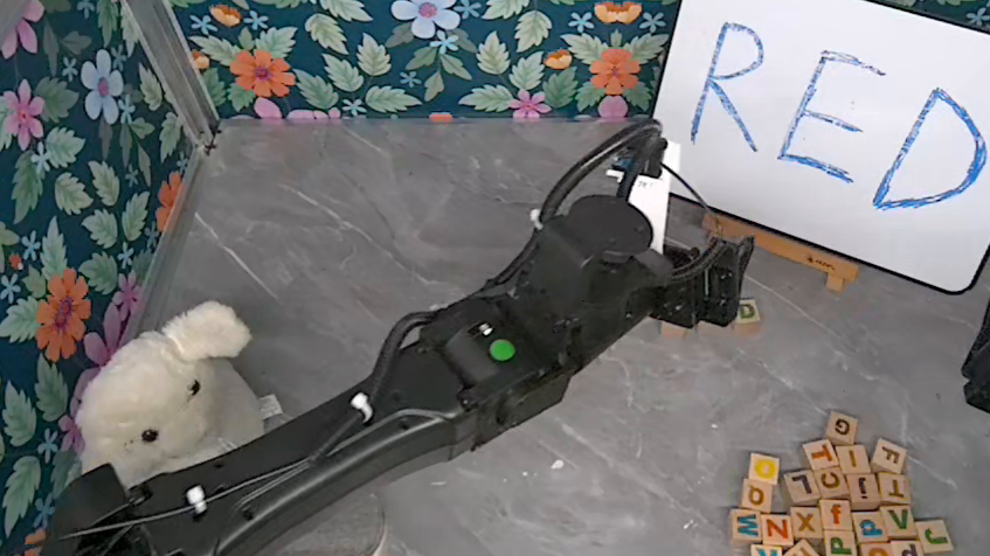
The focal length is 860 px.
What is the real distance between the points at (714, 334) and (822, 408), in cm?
14.4
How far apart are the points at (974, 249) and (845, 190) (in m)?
0.151
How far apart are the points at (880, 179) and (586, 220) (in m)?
0.552
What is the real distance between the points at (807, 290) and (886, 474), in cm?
24.2
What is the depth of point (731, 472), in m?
0.907
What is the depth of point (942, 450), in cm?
92.9
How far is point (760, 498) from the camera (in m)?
0.860
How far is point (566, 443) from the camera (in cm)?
92.9
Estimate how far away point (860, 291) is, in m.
1.047
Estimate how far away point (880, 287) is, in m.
1.045
